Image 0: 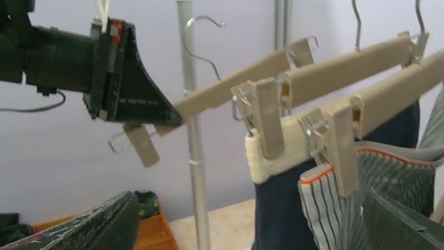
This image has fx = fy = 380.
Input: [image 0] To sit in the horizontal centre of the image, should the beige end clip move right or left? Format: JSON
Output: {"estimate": "left"}
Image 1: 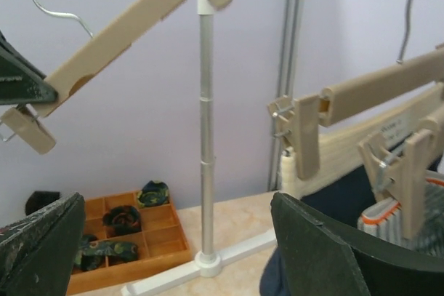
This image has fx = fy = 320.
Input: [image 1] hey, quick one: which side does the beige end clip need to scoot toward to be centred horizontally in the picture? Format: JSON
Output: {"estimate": "right"}
